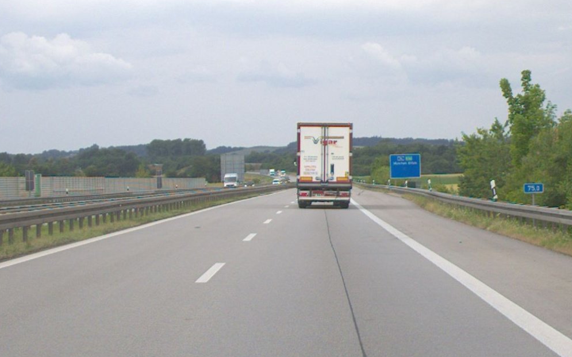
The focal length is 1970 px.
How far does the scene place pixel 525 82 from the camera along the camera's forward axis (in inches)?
2955

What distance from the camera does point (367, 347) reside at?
16.9 m

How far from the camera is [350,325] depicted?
63.0 ft

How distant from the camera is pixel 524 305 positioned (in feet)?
72.7

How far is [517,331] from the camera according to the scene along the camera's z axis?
738 inches

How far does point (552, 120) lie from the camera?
74521mm
